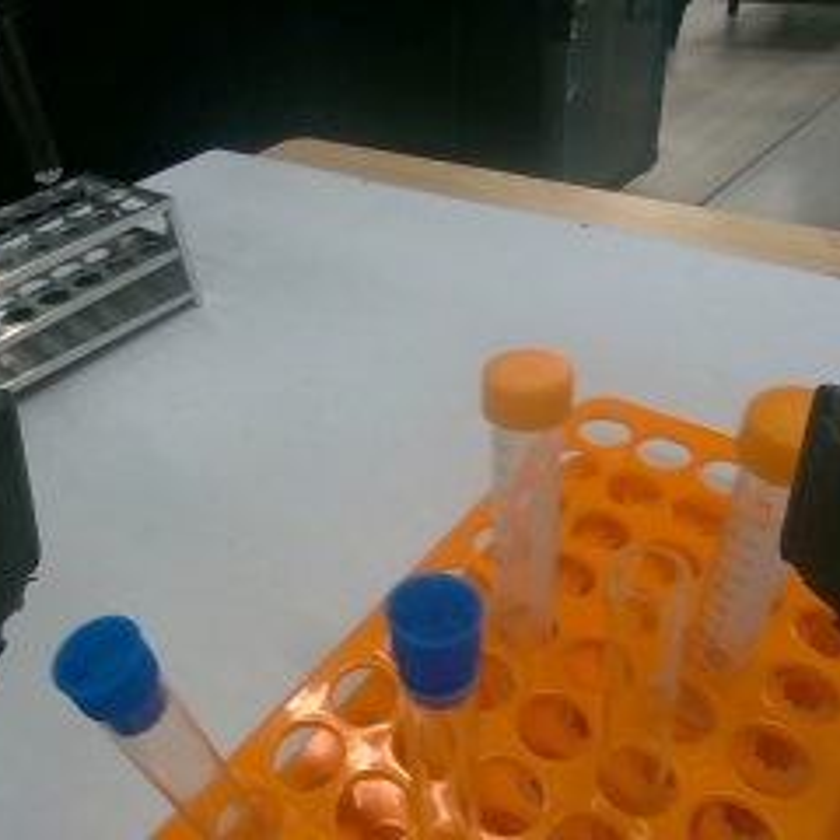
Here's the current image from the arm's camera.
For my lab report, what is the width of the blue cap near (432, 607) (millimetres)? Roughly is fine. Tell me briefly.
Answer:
13 millimetres or so.
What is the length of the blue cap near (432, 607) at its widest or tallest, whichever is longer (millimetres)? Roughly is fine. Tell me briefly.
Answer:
Roughly 21 millimetres at its longest.
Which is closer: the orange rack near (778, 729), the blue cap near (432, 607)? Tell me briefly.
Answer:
I'd say the blue cap.
